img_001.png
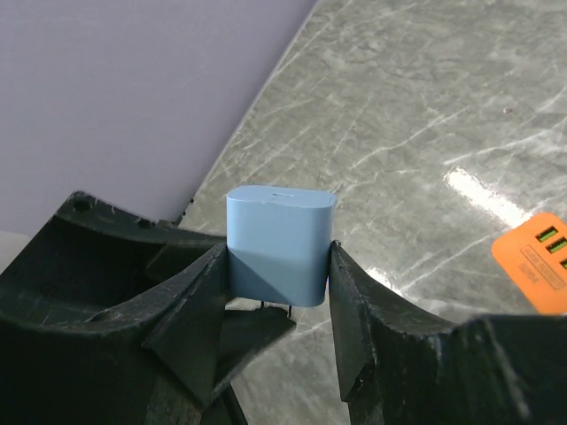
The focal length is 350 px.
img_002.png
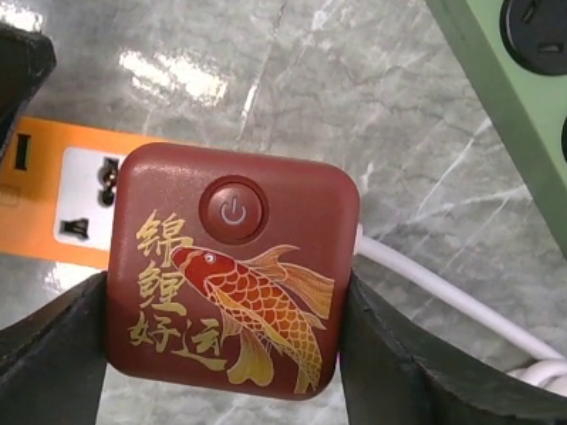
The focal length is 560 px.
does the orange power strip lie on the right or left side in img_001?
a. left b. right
b
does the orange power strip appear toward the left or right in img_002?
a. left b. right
a
